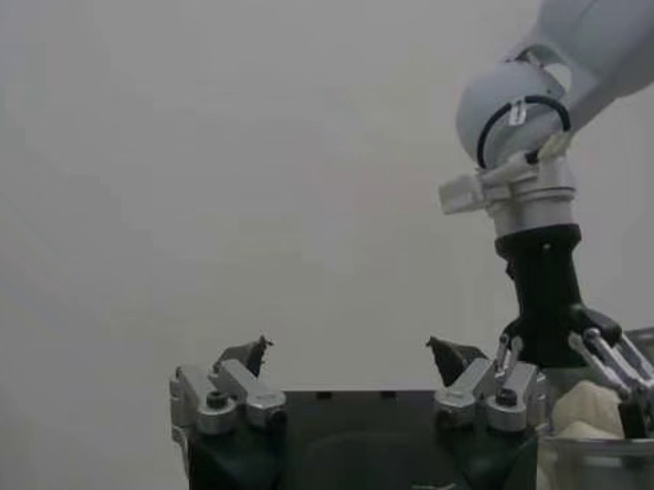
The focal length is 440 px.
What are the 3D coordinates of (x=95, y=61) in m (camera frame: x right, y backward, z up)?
(-0.346, -0.653, 0.273)

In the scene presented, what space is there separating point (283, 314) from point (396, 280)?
0.183 m

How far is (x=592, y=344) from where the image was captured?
1.092 ft

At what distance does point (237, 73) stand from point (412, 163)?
30.0 centimetres

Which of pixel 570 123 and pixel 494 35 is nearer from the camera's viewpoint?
pixel 570 123

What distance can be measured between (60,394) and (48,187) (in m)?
0.311

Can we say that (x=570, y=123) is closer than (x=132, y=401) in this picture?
Yes

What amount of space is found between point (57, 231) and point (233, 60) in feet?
1.208

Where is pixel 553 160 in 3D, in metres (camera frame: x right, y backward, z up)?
(0.175, -0.340, 0.065)

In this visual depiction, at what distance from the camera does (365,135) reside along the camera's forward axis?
0.685 m

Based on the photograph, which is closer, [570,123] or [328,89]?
[570,123]

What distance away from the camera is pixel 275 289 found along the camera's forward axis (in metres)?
0.671

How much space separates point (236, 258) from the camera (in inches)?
26.30

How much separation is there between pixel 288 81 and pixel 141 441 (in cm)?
58.7

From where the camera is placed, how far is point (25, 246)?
649 millimetres

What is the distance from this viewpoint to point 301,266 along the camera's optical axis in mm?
675

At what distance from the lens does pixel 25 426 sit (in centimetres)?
64.4

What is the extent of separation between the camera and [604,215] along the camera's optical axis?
2.385 ft

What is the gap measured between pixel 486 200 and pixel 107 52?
0.600 meters

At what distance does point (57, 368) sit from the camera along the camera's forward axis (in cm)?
64.9

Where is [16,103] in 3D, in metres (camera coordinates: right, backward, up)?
(-0.461, -0.646, 0.210)
